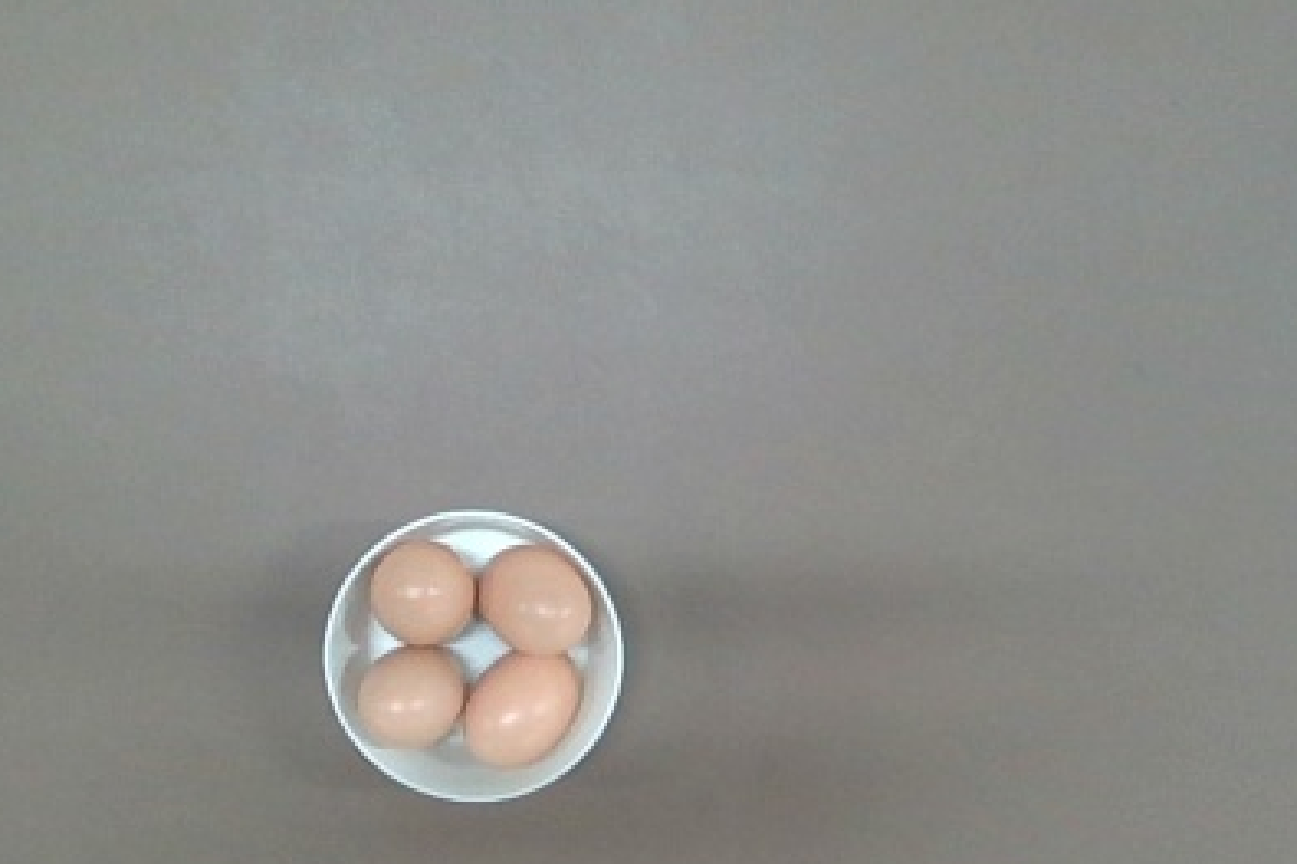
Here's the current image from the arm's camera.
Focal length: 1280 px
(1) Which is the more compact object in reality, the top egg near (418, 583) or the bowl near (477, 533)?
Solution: The top egg
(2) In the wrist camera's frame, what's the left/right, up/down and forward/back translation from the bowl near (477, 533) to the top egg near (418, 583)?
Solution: Left 0.021m / down 0.021m / back 0.034m
